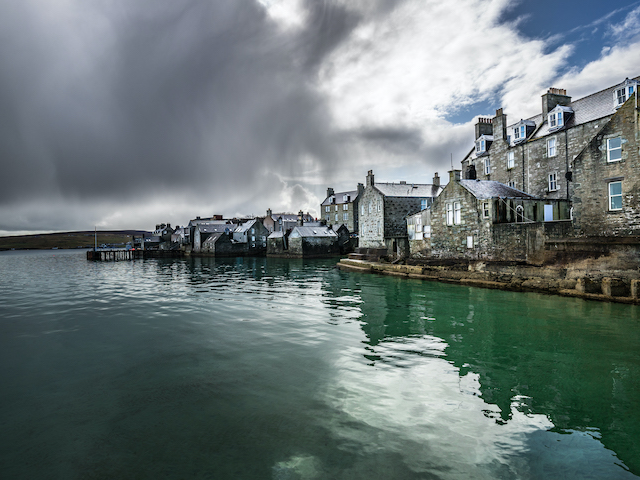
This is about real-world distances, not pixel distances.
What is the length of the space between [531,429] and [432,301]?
12166 mm

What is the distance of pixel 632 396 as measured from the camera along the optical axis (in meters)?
6.83

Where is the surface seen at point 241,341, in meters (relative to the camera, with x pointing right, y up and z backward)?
(-2.40, -3.12, -11.39)

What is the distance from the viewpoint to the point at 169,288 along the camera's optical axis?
1028 inches

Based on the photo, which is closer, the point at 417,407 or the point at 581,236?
the point at 417,407

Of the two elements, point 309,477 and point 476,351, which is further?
point 476,351

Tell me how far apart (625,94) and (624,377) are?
2425cm

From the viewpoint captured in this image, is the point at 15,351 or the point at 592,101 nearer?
the point at 15,351

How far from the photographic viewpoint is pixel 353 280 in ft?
91.5

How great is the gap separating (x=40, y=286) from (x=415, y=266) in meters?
29.9

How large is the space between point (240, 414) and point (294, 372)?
2203 mm

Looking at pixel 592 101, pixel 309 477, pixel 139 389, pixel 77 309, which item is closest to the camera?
pixel 309 477

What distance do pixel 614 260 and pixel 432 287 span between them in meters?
9.13

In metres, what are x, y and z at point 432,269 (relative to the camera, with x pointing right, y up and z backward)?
(8.28, -2.17, -26.92)

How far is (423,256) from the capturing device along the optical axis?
1194 inches

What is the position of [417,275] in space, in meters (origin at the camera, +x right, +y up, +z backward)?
(7.32, -2.66, -27.45)

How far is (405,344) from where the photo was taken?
10531 mm

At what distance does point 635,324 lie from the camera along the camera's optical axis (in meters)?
12.2

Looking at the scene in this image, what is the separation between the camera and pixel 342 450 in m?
5.29

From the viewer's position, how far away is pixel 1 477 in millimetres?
5014

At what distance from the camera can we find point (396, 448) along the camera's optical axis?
5.31 meters

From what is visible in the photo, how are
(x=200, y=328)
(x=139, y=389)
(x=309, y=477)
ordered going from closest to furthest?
(x=309, y=477) < (x=139, y=389) < (x=200, y=328)

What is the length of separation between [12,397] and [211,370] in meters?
3.88
